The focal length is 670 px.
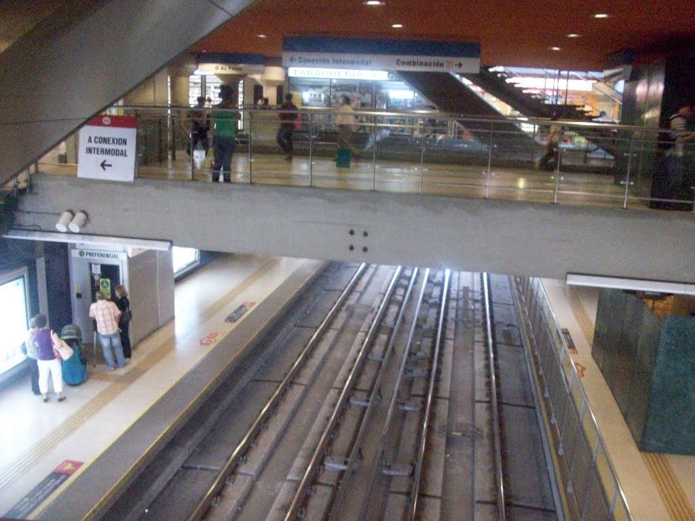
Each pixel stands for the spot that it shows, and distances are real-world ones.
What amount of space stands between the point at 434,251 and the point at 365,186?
1.50 meters

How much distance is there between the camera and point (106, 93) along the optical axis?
6352 mm

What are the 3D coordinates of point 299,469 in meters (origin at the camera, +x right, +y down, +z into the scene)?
(-0.62, 2.69, 8.68)

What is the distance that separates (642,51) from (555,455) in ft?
20.1

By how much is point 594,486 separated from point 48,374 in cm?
709

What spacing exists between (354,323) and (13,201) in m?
7.96

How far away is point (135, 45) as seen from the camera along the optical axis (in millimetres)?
6051

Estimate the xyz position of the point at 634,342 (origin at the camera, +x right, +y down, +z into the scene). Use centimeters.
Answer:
(383, 109, 900)

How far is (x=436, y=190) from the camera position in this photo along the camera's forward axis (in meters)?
8.36

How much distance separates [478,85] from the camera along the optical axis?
1753cm

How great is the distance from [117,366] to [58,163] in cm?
318

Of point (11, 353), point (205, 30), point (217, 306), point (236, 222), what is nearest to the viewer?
point (205, 30)

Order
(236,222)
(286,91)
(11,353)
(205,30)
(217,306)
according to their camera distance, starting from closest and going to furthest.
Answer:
(205,30)
(236,222)
(11,353)
(217,306)
(286,91)

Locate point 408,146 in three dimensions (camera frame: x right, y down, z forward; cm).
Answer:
(94, -176, 1042)

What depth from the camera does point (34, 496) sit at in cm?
693

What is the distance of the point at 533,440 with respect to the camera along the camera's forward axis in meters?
9.91

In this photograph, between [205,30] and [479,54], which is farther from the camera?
[479,54]

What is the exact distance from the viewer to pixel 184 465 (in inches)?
342

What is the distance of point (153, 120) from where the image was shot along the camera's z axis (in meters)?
8.91

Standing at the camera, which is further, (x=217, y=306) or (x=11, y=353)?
(x=217, y=306)

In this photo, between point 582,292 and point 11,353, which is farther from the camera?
point 582,292

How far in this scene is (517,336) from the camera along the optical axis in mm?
14609

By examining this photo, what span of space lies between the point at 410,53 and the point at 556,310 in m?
6.74
